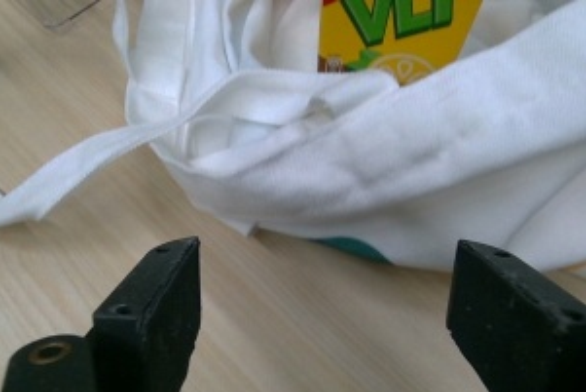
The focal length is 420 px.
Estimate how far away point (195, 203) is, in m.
0.179
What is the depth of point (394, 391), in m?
0.170
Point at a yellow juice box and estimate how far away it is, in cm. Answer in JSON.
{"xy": [400, 36], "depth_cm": 18.7}
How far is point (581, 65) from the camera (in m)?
0.120
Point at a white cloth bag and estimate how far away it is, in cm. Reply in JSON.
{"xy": [485, 155], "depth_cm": 12.9}
